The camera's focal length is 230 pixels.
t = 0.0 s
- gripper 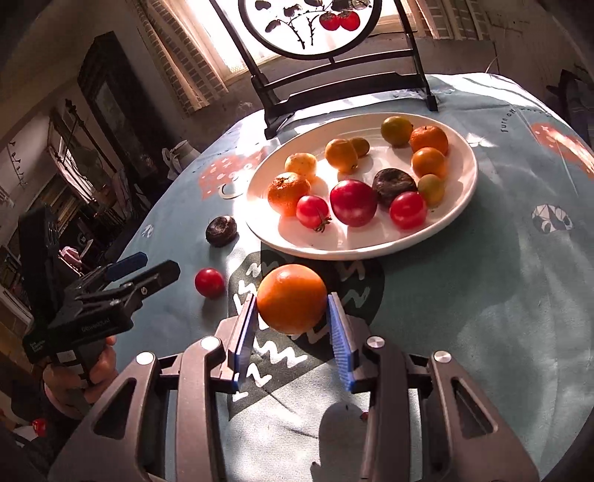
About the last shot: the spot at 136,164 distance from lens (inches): 56.2
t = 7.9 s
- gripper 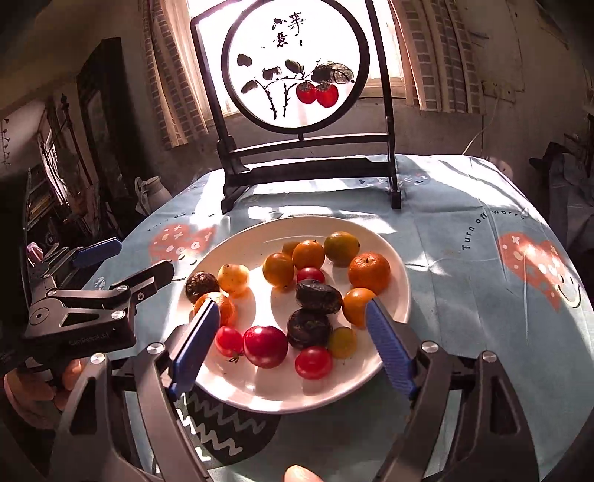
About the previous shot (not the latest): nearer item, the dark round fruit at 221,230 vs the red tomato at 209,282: red tomato
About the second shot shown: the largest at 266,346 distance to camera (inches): 6.8
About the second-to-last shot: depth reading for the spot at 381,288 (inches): 6.2
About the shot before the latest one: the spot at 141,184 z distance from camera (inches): 63.2
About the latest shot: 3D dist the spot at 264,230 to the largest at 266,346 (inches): 7.5
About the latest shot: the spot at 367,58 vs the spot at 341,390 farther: spot at 367,58
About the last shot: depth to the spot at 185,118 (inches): 38.6
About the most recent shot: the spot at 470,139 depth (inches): 28.0
